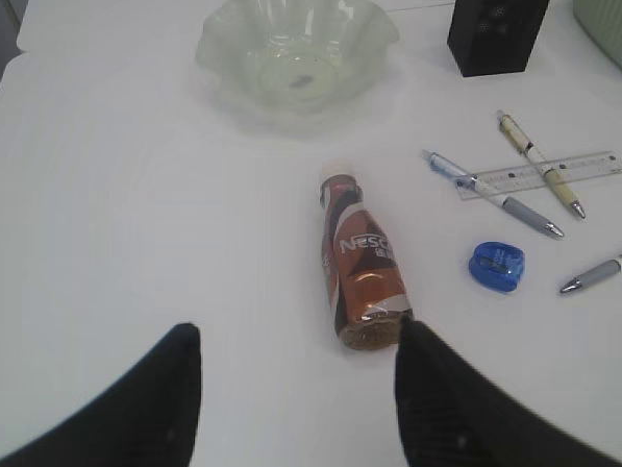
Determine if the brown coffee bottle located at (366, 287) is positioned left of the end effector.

No.

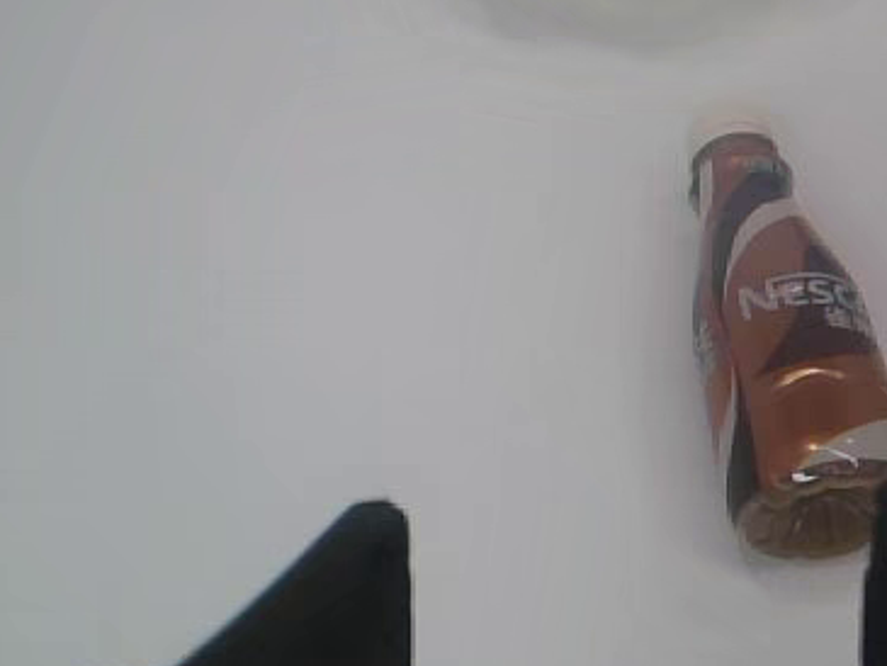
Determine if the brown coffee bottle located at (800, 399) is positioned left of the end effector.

No.

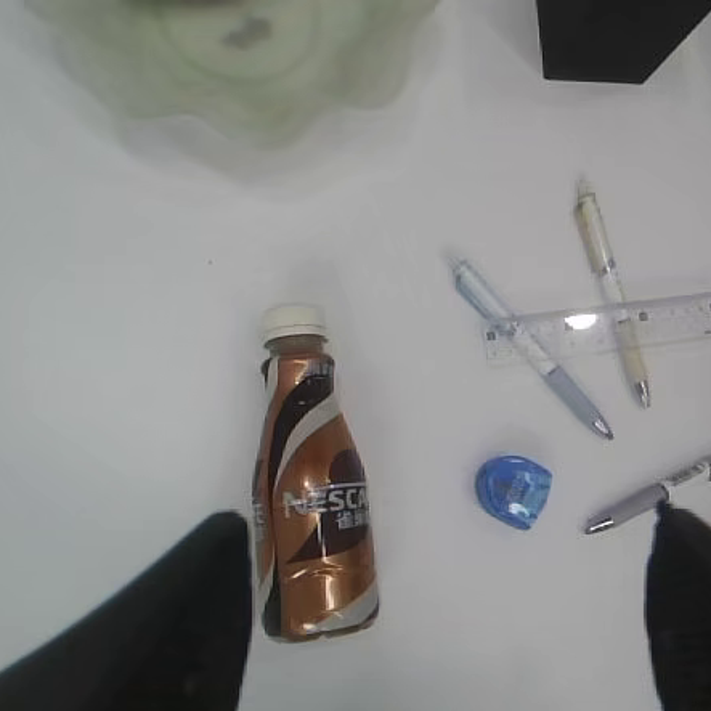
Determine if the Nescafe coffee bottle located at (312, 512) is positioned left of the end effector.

Yes.

